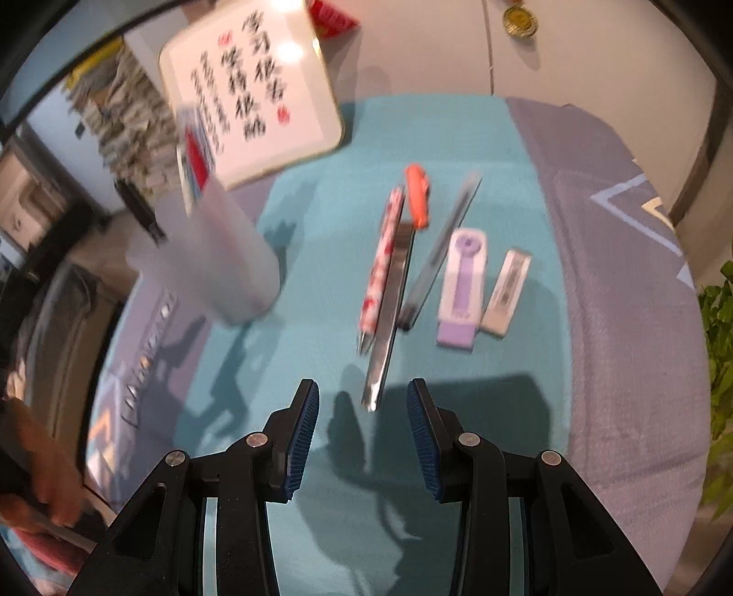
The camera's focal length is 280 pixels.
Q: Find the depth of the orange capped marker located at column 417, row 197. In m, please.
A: 0.194
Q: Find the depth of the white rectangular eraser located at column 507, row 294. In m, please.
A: 0.145
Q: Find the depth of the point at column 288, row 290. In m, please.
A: 0.198
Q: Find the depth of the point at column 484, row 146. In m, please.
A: 0.218
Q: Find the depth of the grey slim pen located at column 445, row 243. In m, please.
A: 0.179
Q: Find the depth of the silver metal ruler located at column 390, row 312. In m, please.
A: 0.165
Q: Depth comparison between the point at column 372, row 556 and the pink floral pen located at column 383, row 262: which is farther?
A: pink floral pen located at column 383, row 262
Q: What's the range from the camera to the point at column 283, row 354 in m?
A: 0.175
